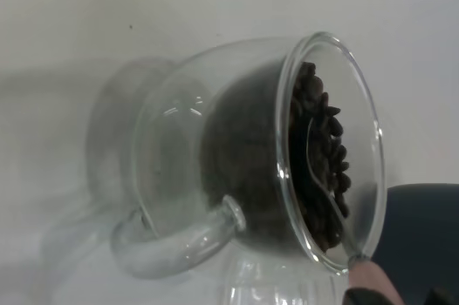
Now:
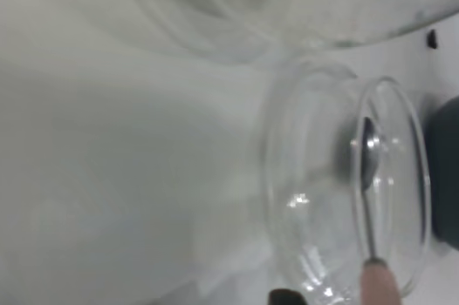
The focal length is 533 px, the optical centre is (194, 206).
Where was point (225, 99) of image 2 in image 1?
[197, 293]
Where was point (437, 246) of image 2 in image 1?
hidden
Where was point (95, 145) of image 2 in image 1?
out of view
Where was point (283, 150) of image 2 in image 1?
[239, 302]
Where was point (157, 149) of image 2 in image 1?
out of view
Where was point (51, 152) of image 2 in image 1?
out of view
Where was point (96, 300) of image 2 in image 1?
out of view
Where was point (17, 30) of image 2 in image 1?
out of view
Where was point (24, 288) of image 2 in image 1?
out of view
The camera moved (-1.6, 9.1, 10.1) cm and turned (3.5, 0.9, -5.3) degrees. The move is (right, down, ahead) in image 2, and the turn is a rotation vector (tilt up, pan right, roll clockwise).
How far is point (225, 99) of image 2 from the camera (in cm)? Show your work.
Same point in image 1: (197, 293)
Lens distortion: small
Without the rotation = (197, 293) rotated by (-3.5, -0.9, 5.3) degrees = (179, 326)
Shift in y = 326 - 99 = 227 px
Pixels from centre = 326 - 206 = 120 px
Depth = (focal length * move down - pixels from centre * move ahead) / shift = (533 * 9.1 - 120 * 10.1) / 227 = (4850.3 - 1212) / 227 = 3638.3 / 227 = 16.0 cm
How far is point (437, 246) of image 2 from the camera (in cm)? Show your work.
Same point in image 1: hidden, so can't triangulate
Depth by eye: about 31.3 cm
